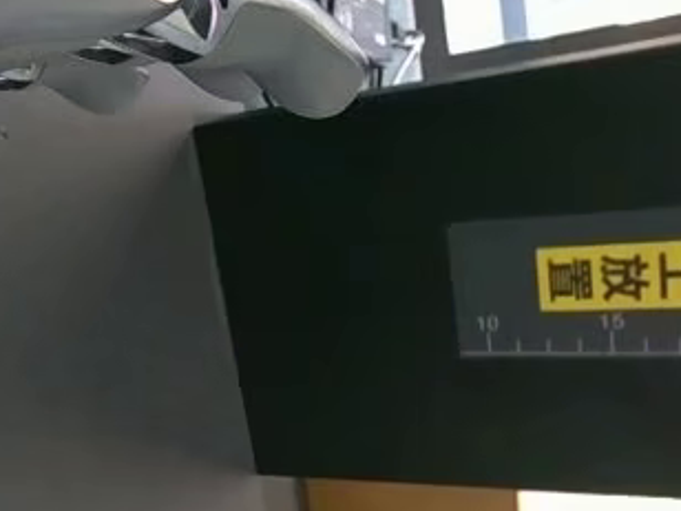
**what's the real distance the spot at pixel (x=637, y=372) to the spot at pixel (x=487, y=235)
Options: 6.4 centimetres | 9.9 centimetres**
6.4 centimetres

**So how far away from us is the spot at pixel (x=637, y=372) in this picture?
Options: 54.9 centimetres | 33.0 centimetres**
33.0 centimetres

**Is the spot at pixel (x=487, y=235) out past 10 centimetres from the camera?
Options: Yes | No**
Yes

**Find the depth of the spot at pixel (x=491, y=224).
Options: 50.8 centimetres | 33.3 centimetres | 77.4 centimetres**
33.3 centimetres

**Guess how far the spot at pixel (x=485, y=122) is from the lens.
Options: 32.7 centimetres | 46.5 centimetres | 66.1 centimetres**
32.7 centimetres

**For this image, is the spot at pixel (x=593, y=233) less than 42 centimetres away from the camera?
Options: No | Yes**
Yes

